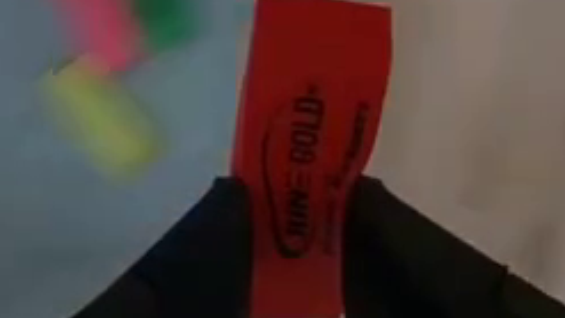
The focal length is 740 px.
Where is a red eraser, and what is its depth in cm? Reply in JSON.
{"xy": [309, 140], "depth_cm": 10.0}
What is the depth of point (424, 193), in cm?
28.3
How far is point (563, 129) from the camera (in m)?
0.27
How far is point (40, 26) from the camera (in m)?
0.27
